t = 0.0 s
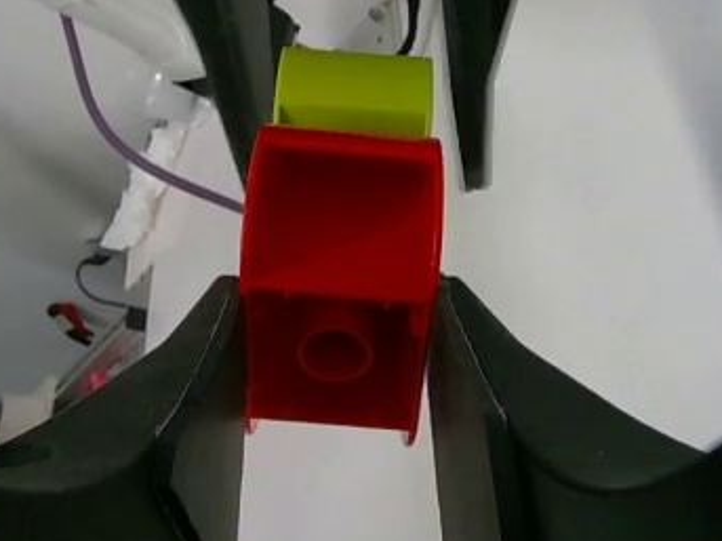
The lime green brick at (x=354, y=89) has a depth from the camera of 164 mm.
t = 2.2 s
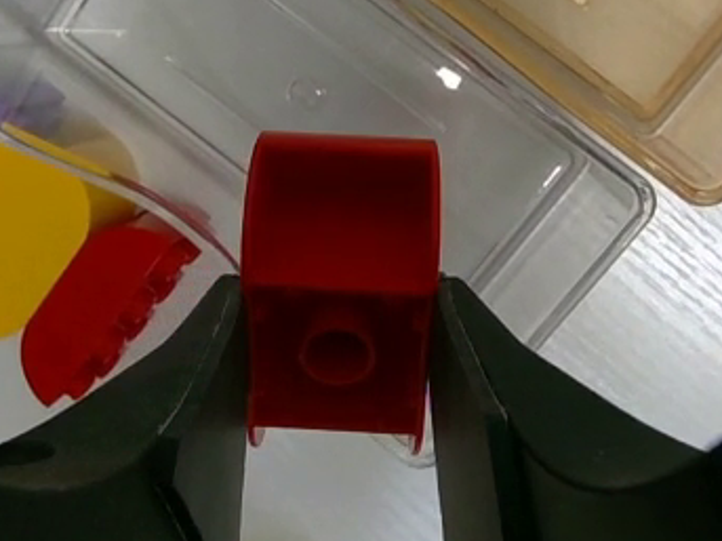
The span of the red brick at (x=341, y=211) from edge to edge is 30 mm.
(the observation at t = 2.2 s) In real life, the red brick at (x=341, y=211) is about 52 mm long.
